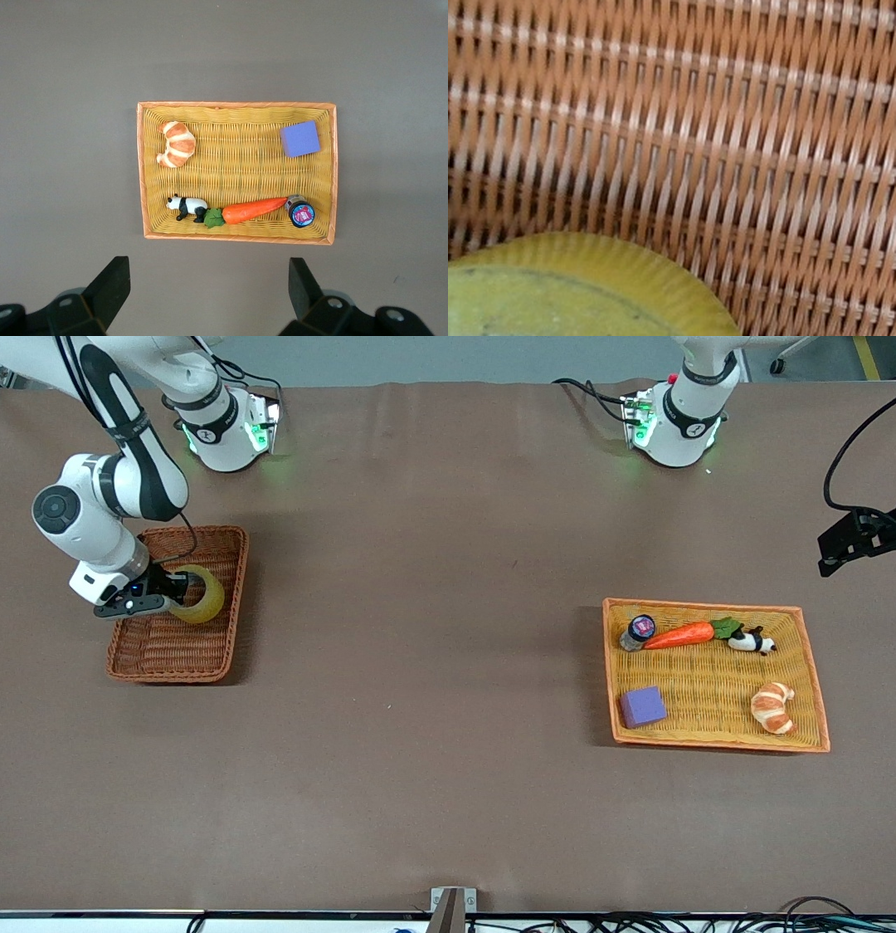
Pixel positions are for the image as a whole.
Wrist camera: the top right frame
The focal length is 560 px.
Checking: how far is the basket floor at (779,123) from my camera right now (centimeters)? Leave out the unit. 17.4
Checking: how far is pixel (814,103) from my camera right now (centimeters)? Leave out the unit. 17.2
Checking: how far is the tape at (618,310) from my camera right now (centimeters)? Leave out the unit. 11.3
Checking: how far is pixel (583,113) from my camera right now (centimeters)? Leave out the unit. 18.2
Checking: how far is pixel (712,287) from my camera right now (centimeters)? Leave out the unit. 17.9
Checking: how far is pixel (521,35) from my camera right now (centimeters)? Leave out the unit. 18.4
